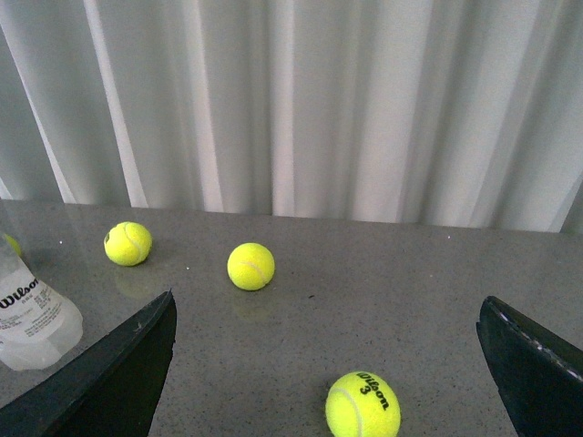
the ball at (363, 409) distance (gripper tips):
10.0 inches.
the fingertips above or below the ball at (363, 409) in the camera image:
Above.
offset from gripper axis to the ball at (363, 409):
Right by 2.1 inches, down by 8.8 inches.
